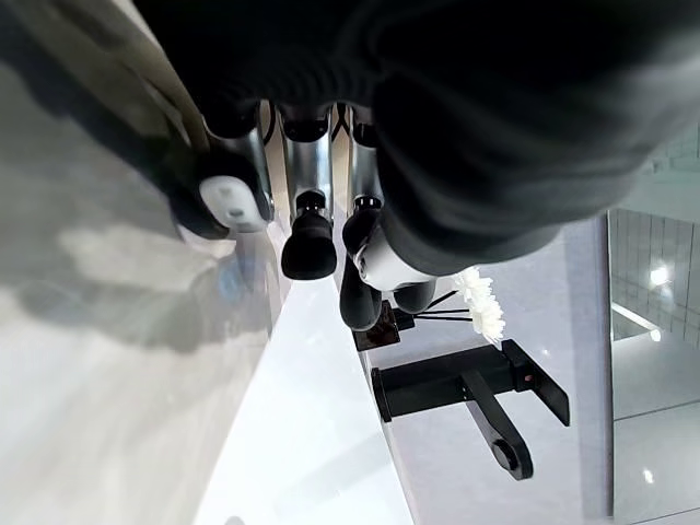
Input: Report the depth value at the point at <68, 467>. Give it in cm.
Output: 6.6
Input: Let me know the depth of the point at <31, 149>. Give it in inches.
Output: 2.8
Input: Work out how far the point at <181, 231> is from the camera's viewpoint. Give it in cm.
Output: 11.0
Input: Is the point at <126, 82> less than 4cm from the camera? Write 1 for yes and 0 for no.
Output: 0
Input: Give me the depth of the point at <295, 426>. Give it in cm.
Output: 34.4
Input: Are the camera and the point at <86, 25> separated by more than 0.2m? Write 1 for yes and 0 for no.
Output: 0
